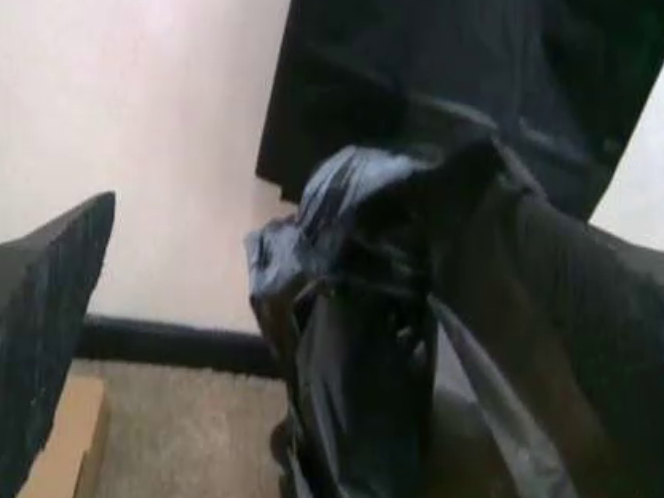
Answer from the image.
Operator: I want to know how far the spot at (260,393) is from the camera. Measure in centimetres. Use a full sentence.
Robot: From the viewpoint of this photo, the spot at (260,393) is 65.4 centimetres away.
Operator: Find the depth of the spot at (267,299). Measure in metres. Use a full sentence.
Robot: The spot at (267,299) appears at a camera distance of 0.350 metres.
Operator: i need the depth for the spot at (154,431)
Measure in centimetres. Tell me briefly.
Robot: The depth of the spot at (154,431) is 58.1 centimetres.
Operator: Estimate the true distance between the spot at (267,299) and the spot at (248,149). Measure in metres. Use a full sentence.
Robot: Taking depth into account, the spot at (267,299) and the spot at (248,149) are 0.219 metres apart.
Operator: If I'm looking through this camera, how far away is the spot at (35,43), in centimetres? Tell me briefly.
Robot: The spot at (35,43) is at a depth of 45.5 centimetres.
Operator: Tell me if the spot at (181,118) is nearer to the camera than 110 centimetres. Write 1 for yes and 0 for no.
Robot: 1
